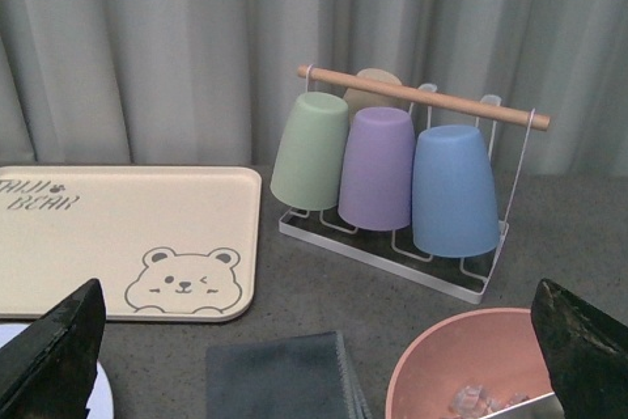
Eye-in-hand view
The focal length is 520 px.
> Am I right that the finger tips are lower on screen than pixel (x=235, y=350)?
no
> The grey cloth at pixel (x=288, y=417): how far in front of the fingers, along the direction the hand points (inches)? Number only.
6.9
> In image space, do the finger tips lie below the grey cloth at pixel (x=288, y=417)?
no
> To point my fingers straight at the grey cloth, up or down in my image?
down
